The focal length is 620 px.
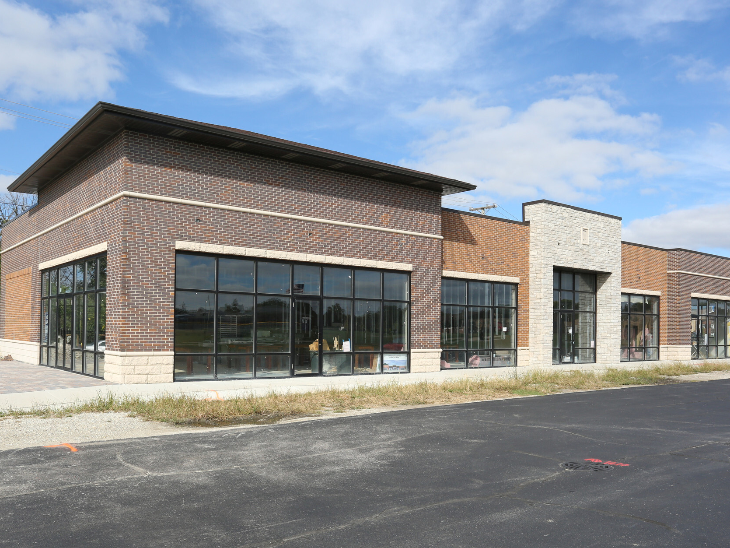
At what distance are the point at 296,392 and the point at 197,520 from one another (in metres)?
9.60

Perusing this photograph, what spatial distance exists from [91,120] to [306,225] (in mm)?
6518

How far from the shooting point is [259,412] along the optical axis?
42.4 ft

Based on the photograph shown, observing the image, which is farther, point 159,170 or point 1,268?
point 1,268

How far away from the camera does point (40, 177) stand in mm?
22799

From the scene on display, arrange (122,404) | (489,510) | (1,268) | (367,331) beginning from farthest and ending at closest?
1. (1,268)
2. (367,331)
3. (122,404)
4. (489,510)

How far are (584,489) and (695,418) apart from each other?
7260 mm

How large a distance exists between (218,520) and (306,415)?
689 cm

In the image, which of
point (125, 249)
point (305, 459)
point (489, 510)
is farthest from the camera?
point (125, 249)

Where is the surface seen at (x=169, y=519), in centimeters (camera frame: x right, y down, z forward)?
(-183, 229, 587)

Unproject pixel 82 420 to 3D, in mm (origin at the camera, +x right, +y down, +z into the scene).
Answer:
(-5233, 2710, 11704)

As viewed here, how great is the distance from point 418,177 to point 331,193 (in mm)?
3197

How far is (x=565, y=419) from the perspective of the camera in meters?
12.2

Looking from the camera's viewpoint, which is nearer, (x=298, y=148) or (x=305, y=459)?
(x=305, y=459)

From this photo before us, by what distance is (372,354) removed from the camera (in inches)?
821

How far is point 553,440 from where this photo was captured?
9.99 metres

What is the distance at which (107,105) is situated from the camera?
15366mm

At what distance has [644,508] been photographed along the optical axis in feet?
20.3

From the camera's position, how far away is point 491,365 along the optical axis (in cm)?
2483

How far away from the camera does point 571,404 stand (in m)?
14.9

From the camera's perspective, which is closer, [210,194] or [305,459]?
[305,459]

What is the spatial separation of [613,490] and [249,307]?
1288 centimetres

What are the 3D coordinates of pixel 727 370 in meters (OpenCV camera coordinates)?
(16.92, 4.49, 28.31)
